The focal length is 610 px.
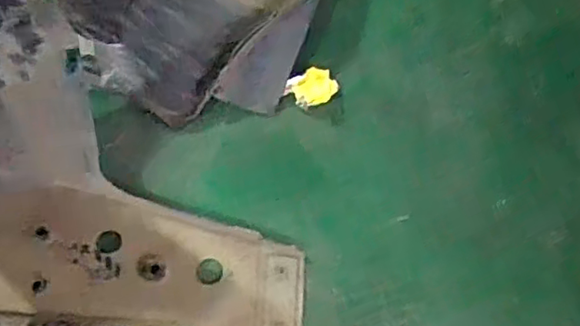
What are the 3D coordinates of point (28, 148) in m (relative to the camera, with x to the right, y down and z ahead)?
(-0.304, -0.017, 0.708)

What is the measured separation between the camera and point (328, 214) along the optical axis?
86.2 cm

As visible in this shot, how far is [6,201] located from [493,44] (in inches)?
32.10

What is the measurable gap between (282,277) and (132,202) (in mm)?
223

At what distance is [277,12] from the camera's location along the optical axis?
906 millimetres

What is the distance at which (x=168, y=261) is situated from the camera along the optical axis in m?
0.785

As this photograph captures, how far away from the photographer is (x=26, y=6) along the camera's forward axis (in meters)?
0.582

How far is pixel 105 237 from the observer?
793mm

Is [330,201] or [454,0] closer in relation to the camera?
[330,201]

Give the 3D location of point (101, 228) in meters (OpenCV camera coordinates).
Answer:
(-0.247, 0.086, 0.799)

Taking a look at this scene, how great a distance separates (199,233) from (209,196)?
0.241 feet

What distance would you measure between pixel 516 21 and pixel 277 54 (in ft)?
1.373

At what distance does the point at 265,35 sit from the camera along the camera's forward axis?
0.911 metres

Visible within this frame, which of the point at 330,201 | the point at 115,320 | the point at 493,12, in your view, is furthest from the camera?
the point at 493,12

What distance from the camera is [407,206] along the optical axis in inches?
33.89

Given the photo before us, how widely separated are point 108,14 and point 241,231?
0.374 metres

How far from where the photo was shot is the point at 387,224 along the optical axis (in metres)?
0.855

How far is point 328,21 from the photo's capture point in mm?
1026

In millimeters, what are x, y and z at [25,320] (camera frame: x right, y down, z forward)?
(-322, 192, 740)

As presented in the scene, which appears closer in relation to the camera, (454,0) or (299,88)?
(299,88)

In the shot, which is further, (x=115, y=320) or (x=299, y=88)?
(x=299, y=88)

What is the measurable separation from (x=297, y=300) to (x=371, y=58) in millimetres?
411

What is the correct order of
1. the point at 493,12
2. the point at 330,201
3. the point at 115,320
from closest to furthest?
1. the point at 115,320
2. the point at 330,201
3. the point at 493,12
